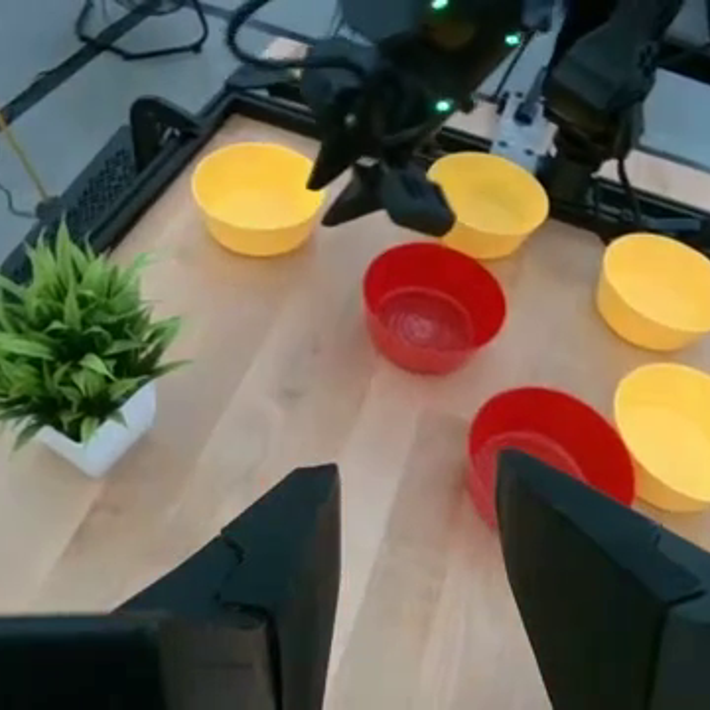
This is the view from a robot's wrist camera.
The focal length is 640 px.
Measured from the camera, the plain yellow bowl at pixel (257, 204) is 24.2 inches away.
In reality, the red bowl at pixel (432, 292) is 4.5 inches wide.
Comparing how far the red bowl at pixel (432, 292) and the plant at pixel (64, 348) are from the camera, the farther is the red bowl.
